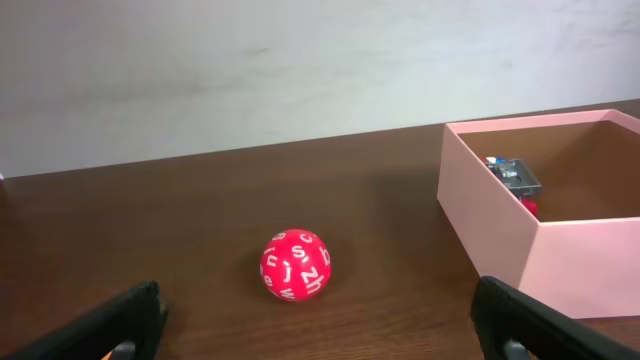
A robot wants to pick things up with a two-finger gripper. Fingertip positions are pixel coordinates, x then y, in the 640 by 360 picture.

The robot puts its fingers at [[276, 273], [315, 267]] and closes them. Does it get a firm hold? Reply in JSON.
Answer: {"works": false, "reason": "too_narrow"}

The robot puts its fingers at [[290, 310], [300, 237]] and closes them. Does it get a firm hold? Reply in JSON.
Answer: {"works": true}

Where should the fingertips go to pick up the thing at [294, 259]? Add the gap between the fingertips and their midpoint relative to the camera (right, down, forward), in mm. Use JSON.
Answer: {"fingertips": [[254, 269], [337, 261]], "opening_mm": 75, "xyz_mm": [-23, 76, 293]}

